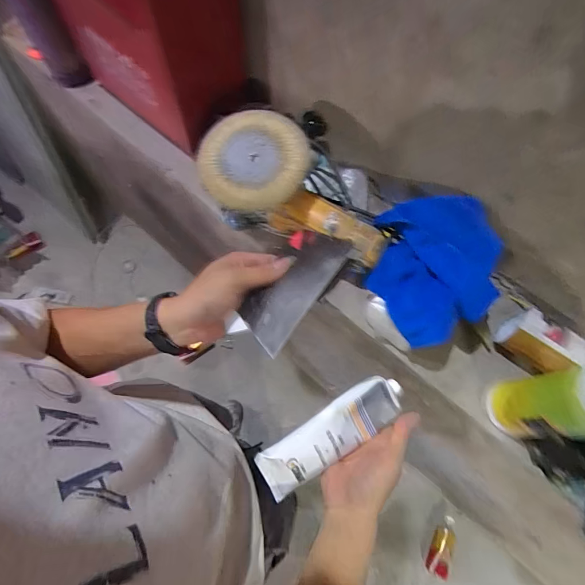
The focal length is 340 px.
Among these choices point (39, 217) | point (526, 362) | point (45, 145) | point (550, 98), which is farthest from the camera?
point (39, 217)

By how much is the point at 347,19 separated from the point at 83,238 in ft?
4.42

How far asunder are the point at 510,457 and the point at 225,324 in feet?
1.84

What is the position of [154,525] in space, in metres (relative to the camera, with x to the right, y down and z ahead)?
(-0.103, 0.174, 0.258)

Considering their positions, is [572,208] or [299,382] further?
[299,382]

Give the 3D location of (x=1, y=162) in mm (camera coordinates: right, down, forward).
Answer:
(-1183, -528, 1401)

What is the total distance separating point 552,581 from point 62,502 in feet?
4.66

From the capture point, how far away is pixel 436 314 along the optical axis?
531 mm

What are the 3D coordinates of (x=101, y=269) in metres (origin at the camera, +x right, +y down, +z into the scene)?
(-0.802, -0.095, 1.451)

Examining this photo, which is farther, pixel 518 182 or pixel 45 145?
pixel 45 145

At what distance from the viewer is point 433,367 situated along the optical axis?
0.60 metres

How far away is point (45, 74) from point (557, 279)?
3.481 ft

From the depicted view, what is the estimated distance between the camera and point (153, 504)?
0.27m

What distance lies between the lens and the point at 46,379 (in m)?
0.27

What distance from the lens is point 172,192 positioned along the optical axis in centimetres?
77.2

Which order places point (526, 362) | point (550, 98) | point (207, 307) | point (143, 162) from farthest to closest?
point (143, 162) → point (526, 362) → point (550, 98) → point (207, 307)

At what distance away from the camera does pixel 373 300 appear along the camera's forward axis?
0.58 m

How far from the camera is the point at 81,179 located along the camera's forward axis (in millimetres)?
1224

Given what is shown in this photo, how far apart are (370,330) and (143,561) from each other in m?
0.46

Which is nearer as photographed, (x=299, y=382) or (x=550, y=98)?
(x=550, y=98)

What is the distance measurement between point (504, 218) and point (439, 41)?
0.27 meters

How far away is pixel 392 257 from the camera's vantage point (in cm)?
56.3

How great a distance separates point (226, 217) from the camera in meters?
0.66
